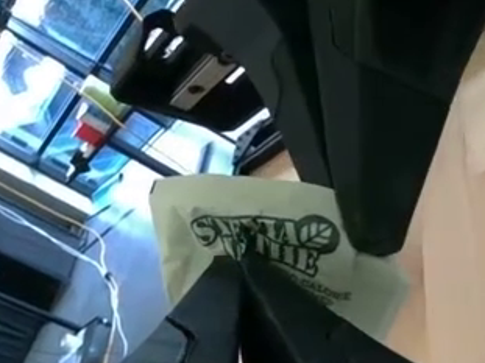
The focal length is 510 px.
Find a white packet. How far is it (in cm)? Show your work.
Pixel: (205, 204)
Endpoints: (154, 228), (400, 271)
Span in the image = √((400 − 154)² + (271 − 228)²) = 250 px
Physical span ≈ 5.6 cm
Distance = focal length × physical span / span in the image = 510 × 5.6 / 250 = 11.4 cm
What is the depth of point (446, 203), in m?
0.425
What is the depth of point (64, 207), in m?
4.858
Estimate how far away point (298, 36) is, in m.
0.123
